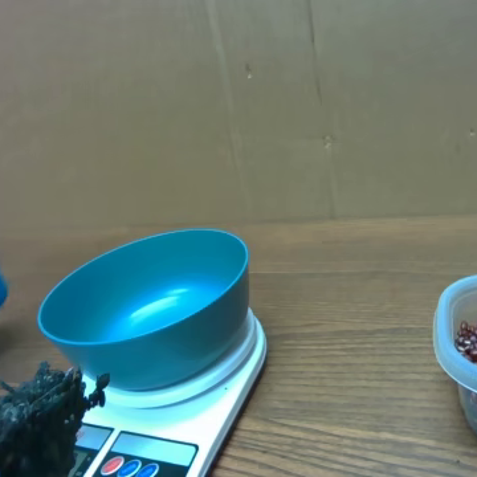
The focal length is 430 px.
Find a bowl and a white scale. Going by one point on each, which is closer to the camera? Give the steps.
Bowl: pixel (143, 316), depth ≈ 40.9 cm
White scale: pixel (155, 435), depth ≈ 30.4 cm
Compare the depths: 30.4 < 40.9
Closer: white scale
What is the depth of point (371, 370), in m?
0.360
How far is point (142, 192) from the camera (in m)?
0.741
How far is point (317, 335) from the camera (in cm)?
41.2
